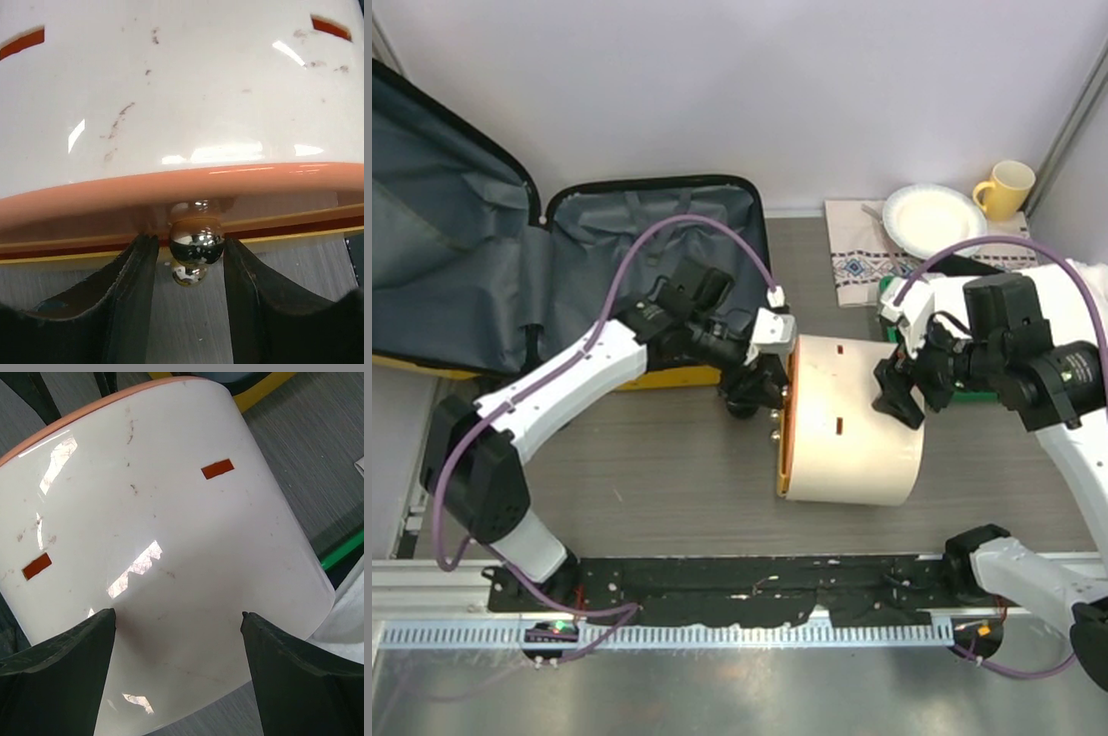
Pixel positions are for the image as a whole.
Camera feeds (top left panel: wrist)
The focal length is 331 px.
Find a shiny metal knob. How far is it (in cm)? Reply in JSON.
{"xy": [195, 238], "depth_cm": 13.3}
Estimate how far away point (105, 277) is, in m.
0.10
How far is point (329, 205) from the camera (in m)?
0.15
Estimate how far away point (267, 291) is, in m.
0.08
